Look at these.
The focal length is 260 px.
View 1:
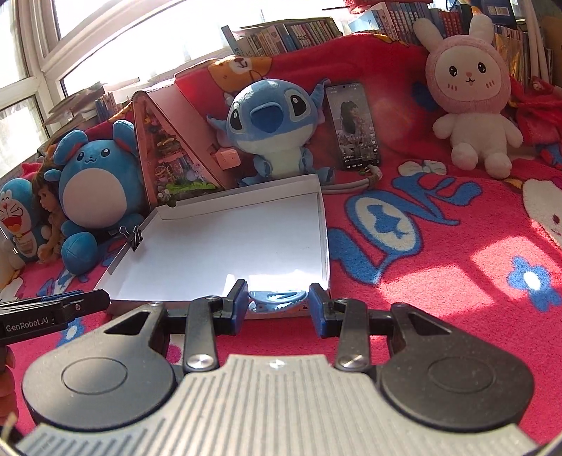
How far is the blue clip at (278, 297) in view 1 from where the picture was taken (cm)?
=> 14.5cm
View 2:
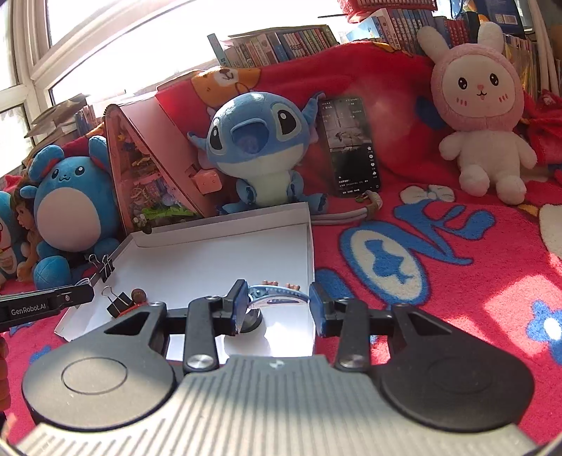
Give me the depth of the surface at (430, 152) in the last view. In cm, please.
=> 38.1cm
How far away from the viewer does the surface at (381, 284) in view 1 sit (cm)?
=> 23.8cm
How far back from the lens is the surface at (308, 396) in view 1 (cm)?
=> 4.5cm
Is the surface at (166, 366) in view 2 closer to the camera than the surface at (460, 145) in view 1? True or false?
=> true
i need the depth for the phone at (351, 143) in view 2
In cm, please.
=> 39.4cm
